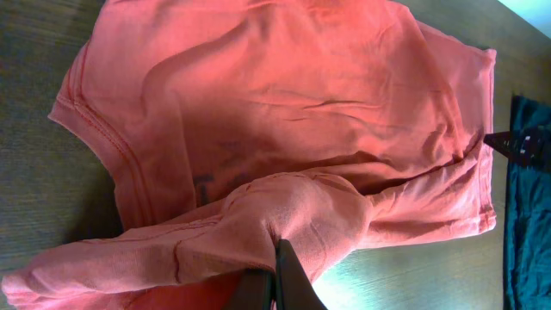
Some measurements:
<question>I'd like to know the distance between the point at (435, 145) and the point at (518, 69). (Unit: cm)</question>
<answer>38.8 cm</answer>
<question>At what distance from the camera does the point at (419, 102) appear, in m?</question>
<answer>0.407 m</answer>
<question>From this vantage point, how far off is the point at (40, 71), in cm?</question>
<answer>18.7 cm</answer>
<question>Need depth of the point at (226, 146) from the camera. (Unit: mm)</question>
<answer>256 mm</answer>
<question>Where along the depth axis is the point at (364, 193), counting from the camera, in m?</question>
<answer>0.341 m</answer>
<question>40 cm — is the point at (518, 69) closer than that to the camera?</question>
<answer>no</answer>
